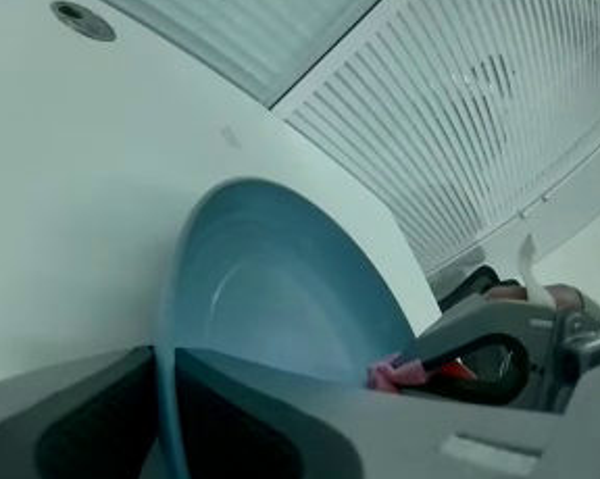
> Tell me the distance from the camera to the spot at <419, 325>. Roughly is fine.
Roughly 18in.
> What depth does the camera see the spot at <376, 315> at? Roughly is fine.
Depth: 11in.
> What's the camera's distance to the spot at <423, 138>? Roughly is fine.
The spot at <423, 138> sits about 27in away.
> Camera distance of the spot at <173, 186>? Roughly is fine.
Approximately 7in.
> In the actual world, the spot at <376, 315> is how far from the spot at <419, 325>? Roughly is fine.
It's about 9in.
> Estimate the distance between the camera and the spot at <417, 69>. Roughly is fine.
It's 21in away.
> Compute the depth of the spot at <123, 323> in camera coordinates. Roughly is fine.
It's 4in away.
> So how far away from us is the spot at <396, 134> in this picture? Roughly is fine.
Roughly 25in.
